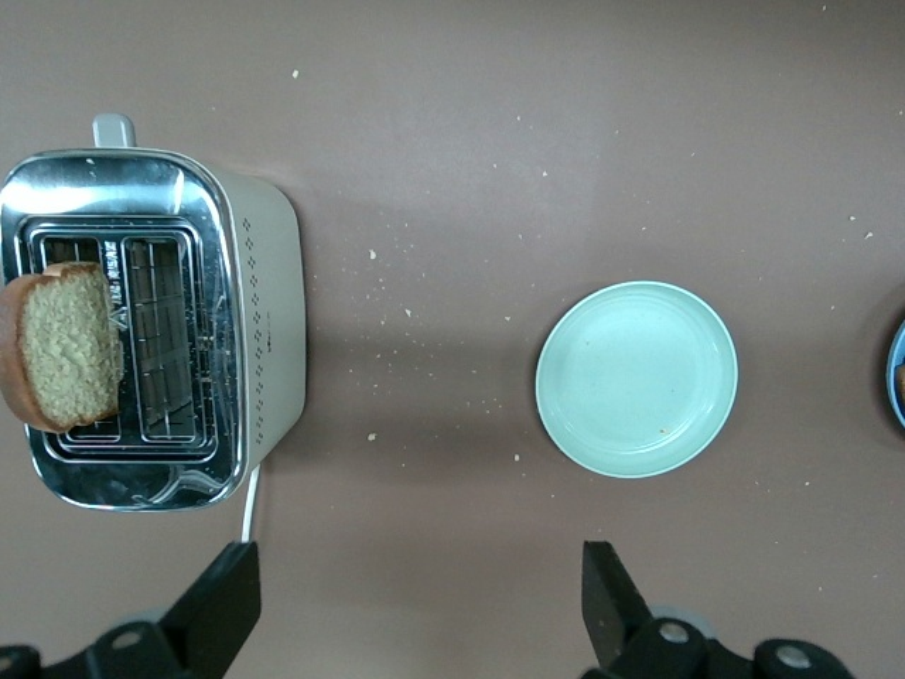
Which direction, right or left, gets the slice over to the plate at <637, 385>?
Right.
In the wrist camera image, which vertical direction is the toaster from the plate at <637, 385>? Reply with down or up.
Up.
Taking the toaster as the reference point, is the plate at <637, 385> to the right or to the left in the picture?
Right.
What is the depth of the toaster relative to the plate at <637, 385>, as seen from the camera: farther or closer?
Closer.
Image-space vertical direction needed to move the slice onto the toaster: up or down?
Up.
